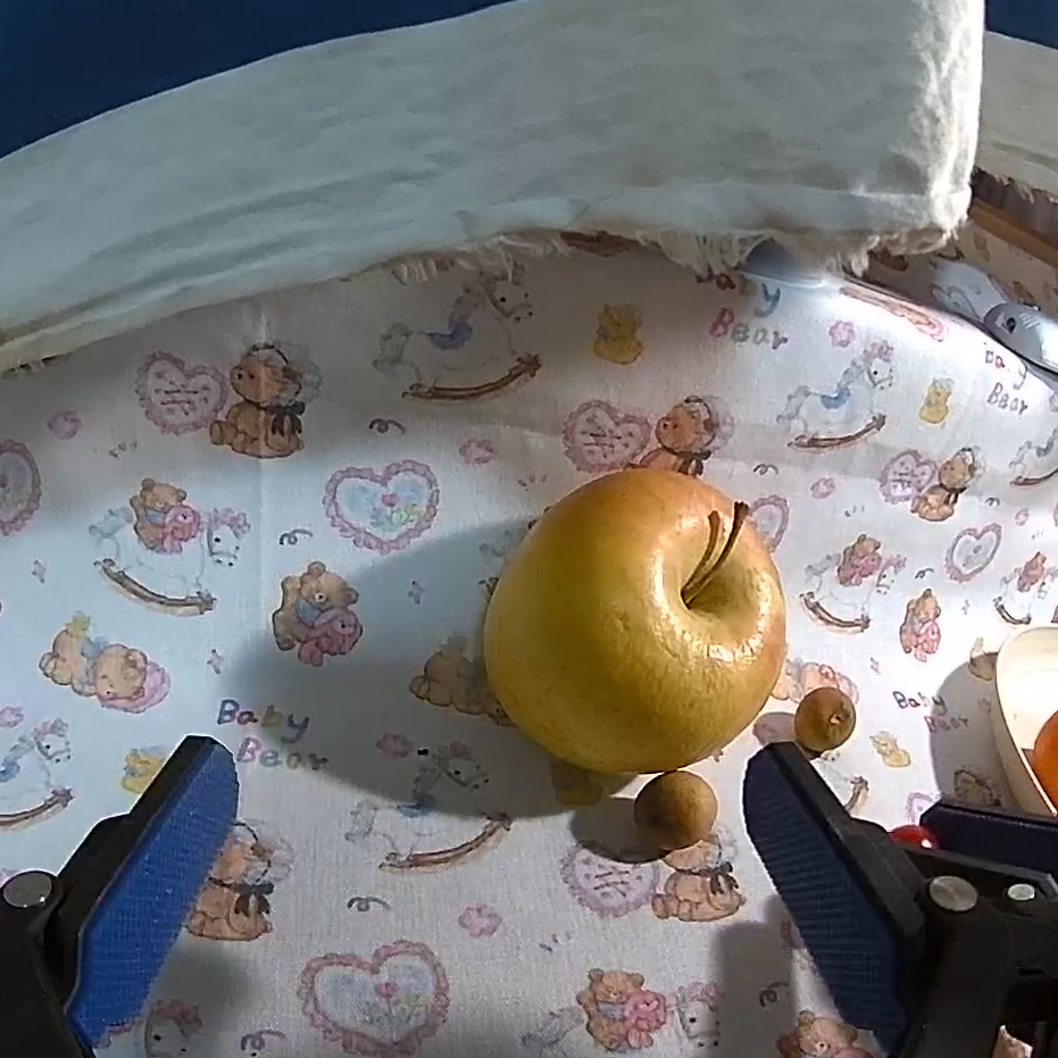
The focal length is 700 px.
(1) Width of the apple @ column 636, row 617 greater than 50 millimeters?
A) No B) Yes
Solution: B)
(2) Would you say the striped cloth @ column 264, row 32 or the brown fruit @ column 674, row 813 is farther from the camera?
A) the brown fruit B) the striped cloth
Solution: A)
